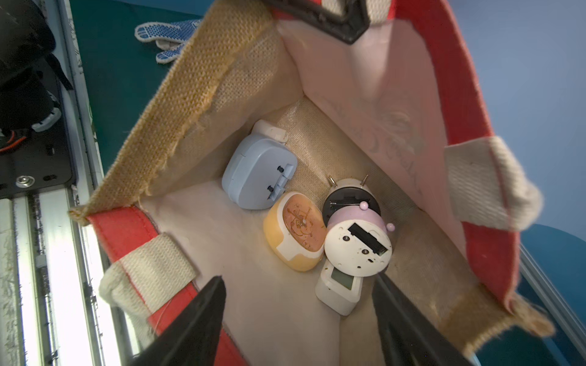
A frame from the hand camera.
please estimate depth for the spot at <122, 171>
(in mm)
125 mm
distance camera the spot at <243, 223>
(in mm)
247 mm
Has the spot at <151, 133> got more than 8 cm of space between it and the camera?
Yes
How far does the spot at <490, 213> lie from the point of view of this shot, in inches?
4.6 in
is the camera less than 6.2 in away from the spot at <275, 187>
No
